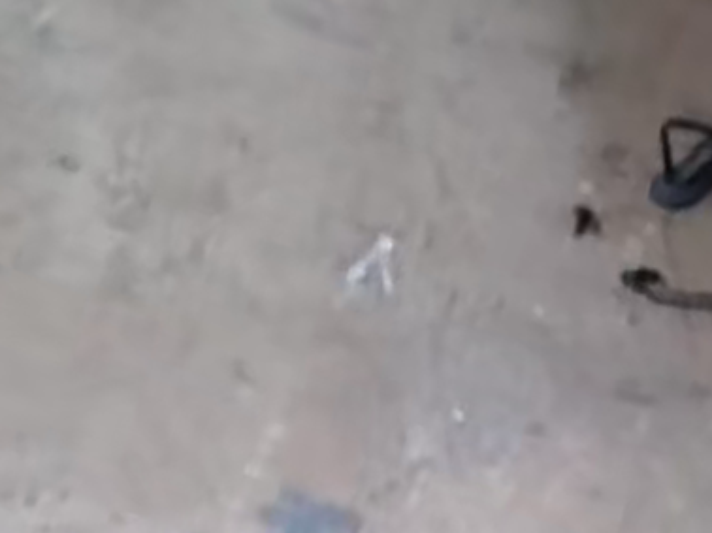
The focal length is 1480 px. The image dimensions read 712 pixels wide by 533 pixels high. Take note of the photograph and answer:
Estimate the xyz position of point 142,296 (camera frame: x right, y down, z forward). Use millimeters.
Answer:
(-130, 18, 895)

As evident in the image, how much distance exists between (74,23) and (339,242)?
256 millimetres

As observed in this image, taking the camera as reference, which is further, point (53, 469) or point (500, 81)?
point (500, 81)

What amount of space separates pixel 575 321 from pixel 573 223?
7.2 cm

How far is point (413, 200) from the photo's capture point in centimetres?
93.3

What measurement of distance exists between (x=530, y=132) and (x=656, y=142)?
80 mm

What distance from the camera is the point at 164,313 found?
89.0 centimetres

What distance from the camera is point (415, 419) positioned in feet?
2.780

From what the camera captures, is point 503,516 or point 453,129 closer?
point 503,516

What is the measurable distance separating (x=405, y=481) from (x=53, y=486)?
19.7 cm

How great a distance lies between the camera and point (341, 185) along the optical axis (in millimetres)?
942

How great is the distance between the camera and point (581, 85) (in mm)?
984

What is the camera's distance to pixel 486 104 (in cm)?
97.7

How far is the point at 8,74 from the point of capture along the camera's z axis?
99.2 centimetres

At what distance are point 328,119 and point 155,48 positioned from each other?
13.0cm

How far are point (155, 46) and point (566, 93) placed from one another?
0.276 metres

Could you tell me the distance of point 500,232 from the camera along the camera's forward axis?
3.016 feet

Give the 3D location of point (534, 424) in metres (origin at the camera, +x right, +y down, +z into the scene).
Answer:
(0.101, 0.090, 0.844)

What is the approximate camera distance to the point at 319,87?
983 millimetres

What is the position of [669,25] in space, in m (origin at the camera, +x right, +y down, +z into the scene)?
(0.210, -0.161, 1.006)

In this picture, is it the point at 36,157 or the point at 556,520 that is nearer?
the point at 556,520
